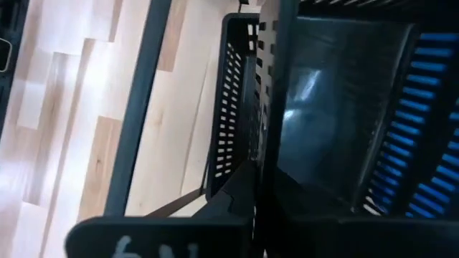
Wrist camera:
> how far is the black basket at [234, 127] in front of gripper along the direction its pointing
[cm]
12.6
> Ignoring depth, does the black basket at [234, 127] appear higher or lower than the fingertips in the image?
higher
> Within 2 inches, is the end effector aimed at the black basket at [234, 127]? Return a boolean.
true
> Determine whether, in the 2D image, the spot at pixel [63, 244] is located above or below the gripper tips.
below
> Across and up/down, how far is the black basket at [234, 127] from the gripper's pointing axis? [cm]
left: 0.7; down: 2.5
